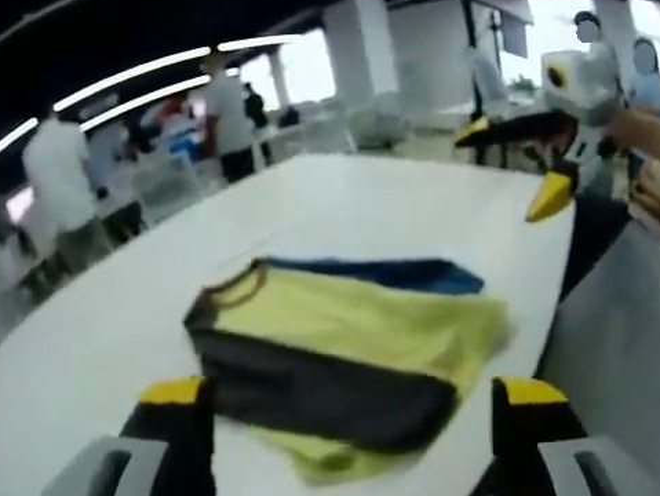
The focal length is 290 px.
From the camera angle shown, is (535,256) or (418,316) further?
(535,256)

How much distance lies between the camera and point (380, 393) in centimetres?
25.7

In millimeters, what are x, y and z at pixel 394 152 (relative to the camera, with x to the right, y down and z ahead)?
(836, -1268, 3667)

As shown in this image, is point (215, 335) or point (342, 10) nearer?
point (215, 335)

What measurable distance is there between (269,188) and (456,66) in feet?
14.133

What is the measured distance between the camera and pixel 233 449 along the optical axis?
0.247 meters

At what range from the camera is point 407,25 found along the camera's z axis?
3741 millimetres

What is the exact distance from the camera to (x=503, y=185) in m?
0.667

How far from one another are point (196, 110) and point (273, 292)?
17.685 ft

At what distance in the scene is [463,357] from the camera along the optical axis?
28.8 centimetres

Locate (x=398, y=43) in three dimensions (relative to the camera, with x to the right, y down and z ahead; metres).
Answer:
(1.085, -3.475, 3.988)

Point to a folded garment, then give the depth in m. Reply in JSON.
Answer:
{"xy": [339, 356], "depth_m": 0.331}

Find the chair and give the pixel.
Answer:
(622, 349)

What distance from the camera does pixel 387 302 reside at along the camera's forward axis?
1.193 ft

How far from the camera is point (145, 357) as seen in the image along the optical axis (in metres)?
0.391

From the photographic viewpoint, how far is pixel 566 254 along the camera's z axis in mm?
388

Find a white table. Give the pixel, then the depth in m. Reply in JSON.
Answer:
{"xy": [353, 218], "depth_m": 0.660}

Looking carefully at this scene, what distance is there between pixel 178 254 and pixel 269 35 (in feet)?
16.985

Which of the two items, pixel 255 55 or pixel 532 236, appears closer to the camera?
pixel 532 236

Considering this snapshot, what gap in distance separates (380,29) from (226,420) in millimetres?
4917
